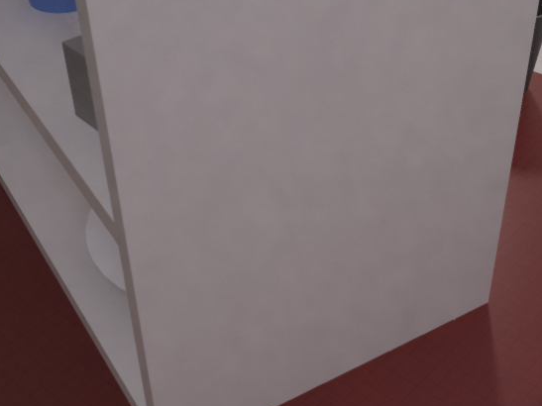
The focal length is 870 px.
the point at (298, 250) observed depth = 505 mm.
camera range to the point at (117, 379) = 594 mm.
the point at (250, 355) range from camera = 533 mm.
the point at (39, 342) depth = 630 mm.
the point at (396, 341) observed depth = 610 mm.
the point at (77, 283) z-depth = 655 mm.
